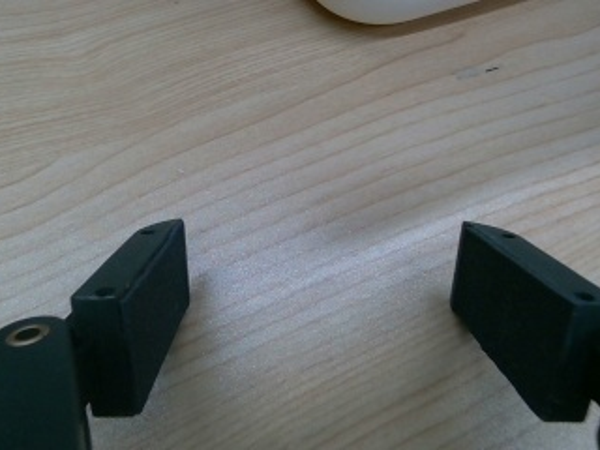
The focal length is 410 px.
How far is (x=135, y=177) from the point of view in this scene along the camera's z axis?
4.84 inches

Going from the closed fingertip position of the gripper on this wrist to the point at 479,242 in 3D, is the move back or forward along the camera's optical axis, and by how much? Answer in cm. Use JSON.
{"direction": "back", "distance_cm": 3.1}

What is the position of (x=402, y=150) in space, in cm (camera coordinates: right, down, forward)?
(3.2, -2.4, 13.2)

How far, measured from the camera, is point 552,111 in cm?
14.3

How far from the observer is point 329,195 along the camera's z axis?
12.3 cm

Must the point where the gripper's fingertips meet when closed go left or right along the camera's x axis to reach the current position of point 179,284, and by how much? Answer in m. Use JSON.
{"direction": "left", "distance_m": 0.030}

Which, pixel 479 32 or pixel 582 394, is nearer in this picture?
pixel 582 394

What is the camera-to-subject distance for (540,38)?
0.162 metres

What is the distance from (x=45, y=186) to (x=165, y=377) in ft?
0.232

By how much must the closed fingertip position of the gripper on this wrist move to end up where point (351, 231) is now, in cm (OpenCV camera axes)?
(1.0, -0.6, 0.3)

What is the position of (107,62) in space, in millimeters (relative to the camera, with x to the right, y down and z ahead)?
(-71, -60, 146)

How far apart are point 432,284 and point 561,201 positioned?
5.0 centimetres

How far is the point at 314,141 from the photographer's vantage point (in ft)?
0.434

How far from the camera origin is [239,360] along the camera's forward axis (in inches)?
3.88

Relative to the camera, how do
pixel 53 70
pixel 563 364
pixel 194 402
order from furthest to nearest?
pixel 53 70, pixel 194 402, pixel 563 364

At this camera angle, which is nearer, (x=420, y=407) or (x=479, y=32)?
(x=420, y=407)

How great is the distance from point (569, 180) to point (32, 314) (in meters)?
0.158

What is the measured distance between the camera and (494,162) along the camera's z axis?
131 millimetres

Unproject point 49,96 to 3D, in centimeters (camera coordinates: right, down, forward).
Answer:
(-8.8, -4.5, 13.8)

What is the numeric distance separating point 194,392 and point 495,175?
0.352 ft

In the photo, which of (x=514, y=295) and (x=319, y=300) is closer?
(x=514, y=295)

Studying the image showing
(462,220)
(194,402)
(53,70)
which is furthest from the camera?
(53,70)

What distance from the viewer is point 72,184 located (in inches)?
4.75

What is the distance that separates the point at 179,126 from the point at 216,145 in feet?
0.050

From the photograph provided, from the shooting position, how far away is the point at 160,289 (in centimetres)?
7.5

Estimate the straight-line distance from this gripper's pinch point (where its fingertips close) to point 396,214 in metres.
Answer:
0.027

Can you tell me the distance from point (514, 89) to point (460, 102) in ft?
0.072
